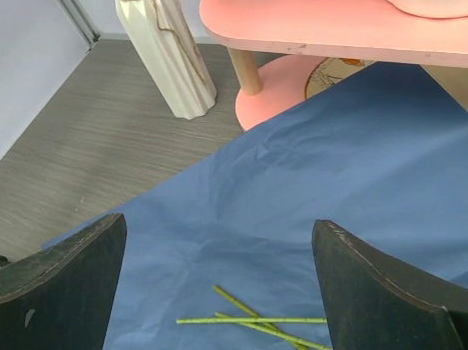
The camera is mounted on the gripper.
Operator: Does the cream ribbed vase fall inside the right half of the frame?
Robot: No
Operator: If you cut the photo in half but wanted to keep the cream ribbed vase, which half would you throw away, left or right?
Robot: Right
